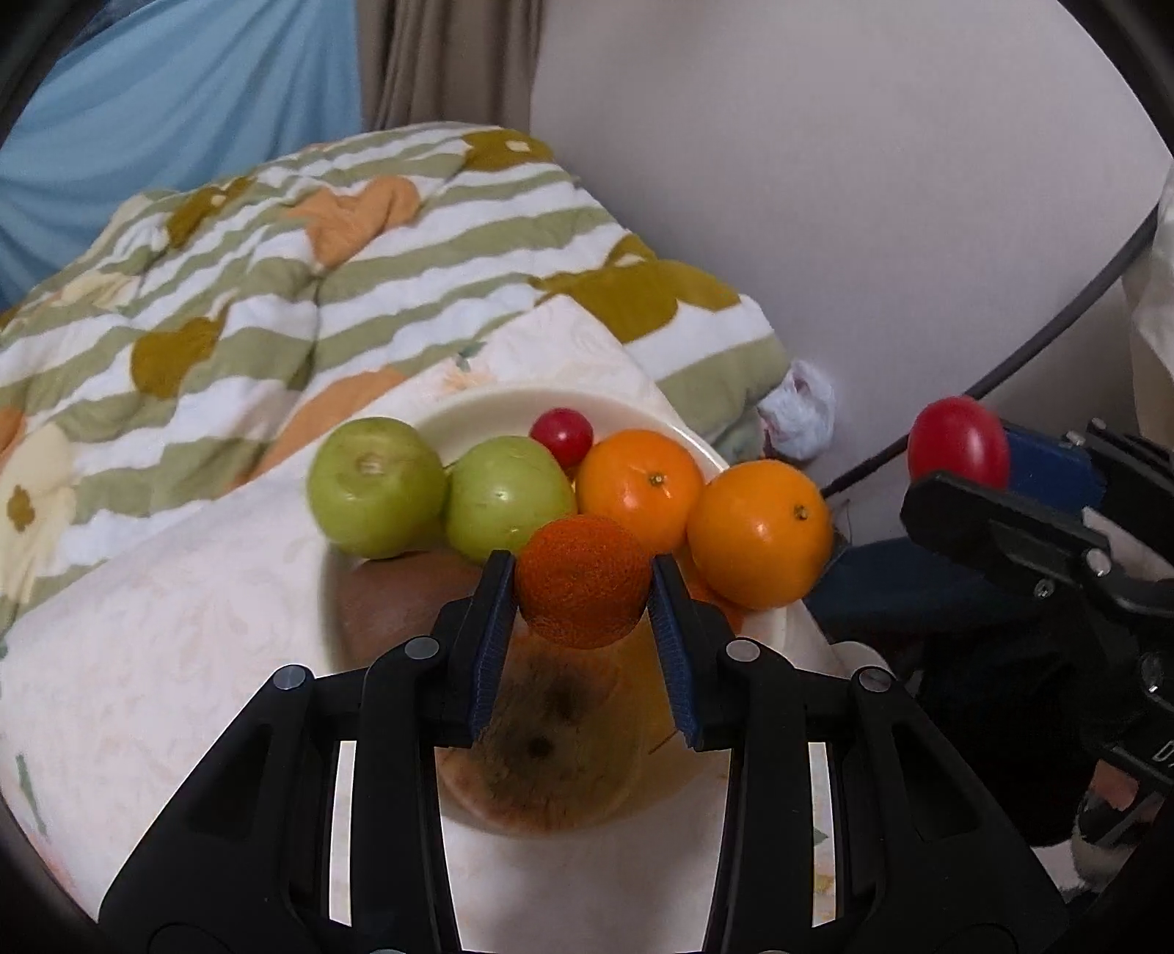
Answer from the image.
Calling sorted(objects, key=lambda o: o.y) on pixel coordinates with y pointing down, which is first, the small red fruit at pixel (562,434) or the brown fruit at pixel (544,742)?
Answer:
the small red fruit
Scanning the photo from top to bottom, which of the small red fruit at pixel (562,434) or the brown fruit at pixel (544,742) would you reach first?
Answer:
the small red fruit
